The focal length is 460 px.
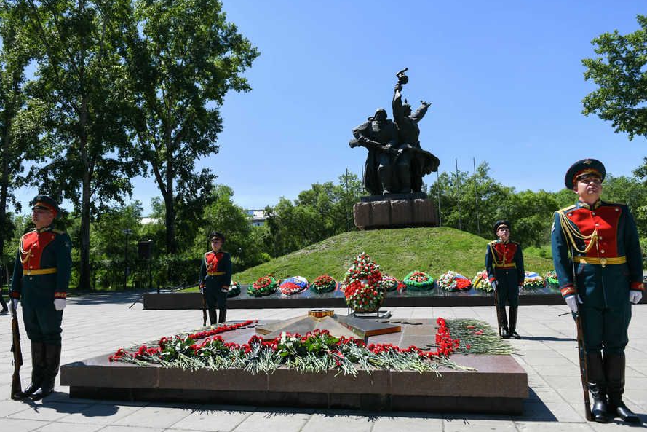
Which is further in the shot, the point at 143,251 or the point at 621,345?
the point at 143,251

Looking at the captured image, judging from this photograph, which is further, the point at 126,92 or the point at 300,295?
the point at 126,92

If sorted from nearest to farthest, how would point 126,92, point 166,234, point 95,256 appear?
point 126,92 → point 166,234 → point 95,256

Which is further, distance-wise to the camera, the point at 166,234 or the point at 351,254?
the point at 166,234

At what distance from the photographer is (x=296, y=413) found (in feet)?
12.6

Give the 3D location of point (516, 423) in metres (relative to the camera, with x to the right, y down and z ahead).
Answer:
(1.45, 1.56, 3.47)

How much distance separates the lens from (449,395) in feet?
12.2

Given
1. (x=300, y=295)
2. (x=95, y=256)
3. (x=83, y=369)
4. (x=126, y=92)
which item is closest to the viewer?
(x=83, y=369)

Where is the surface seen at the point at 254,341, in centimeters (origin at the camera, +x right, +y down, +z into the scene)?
(-71, 129, 474)

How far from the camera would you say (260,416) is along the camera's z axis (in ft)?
12.4

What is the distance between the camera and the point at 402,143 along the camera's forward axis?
19.9m

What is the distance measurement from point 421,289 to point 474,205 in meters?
39.0

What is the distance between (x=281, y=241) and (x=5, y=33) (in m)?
32.5

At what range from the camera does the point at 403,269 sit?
14.8m

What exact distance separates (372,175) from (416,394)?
16.7m

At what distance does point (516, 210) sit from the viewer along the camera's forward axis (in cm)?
4848

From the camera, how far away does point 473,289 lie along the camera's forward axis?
12.6 m

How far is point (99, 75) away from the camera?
24525mm

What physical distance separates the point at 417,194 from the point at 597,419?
53.0 feet

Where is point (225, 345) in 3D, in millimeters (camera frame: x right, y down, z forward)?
(-964, 1282, 4566)

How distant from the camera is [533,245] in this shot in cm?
5208

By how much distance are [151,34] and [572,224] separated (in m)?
28.9

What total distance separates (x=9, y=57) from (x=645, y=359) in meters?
30.4
